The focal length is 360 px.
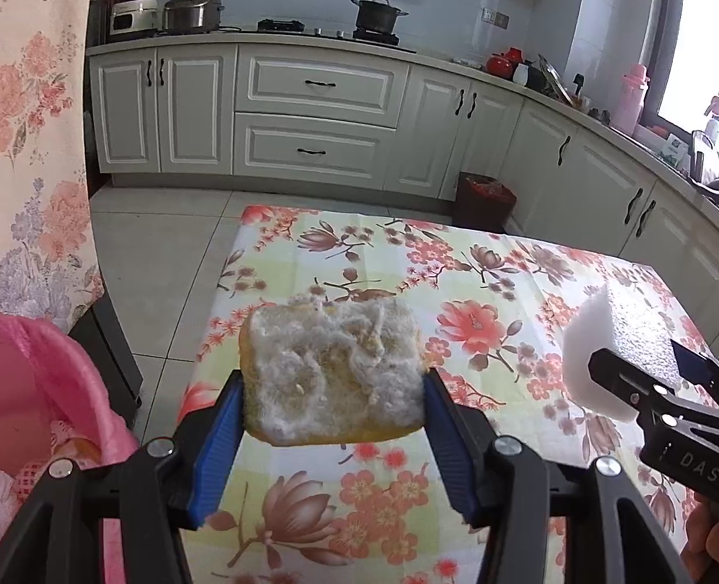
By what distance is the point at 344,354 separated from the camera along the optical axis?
0.11 metres

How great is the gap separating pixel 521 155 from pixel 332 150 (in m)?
0.89

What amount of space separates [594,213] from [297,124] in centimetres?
125.1

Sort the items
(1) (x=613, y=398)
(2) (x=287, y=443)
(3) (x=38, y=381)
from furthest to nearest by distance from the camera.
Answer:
(3) (x=38, y=381) > (1) (x=613, y=398) > (2) (x=287, y=443)

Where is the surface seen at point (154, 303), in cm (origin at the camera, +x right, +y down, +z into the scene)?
(-67.1, 4.1, 105.2)

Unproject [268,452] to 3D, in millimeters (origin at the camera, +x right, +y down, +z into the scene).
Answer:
(-60, 108, 221)

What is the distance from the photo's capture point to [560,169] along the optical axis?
1212mm

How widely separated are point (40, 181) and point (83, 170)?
99mm

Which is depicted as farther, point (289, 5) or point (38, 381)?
point (289, 5)

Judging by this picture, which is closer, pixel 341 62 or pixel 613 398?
pixel 613 398

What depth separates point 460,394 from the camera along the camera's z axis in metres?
0.29

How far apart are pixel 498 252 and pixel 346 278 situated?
0.752 ft

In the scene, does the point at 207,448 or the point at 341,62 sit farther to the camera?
the point at 341,62

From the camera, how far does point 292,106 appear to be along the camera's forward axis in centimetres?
139.0

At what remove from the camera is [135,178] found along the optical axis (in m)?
1.52

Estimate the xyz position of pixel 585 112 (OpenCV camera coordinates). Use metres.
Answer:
(1.143, -0.882, 1.375)

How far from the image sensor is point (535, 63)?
1363 millimetres

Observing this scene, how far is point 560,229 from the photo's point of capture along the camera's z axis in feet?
4.07

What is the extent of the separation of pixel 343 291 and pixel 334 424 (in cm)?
25.1

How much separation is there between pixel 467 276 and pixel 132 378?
30.36 inches

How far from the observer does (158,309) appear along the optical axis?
103.8 centimetres

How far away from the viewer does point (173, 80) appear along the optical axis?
122.2 centimetres

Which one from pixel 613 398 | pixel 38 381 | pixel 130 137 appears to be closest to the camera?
pixel 613 398
